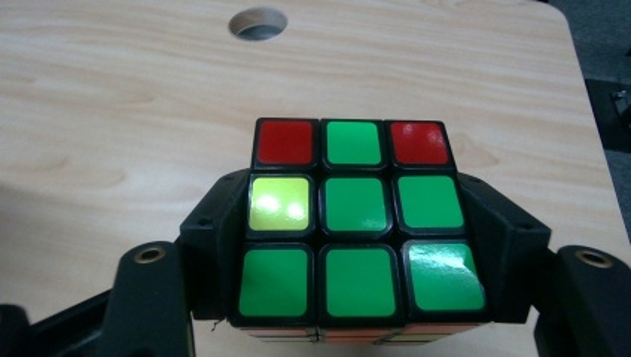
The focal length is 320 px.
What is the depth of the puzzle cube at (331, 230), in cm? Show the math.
Actual span ≈ 5.5 cm
Edges: (246, 229), (470, 234)
Span in the image = sqrt((470 - 246)^2 + (234 - 229)^2) = 224 px
Distance = focal length * actual span / span in the image = 320 * 5.5 / 224 = 7.9 cm
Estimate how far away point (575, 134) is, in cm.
19.9
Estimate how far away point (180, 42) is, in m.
0.262
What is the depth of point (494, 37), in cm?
25.4
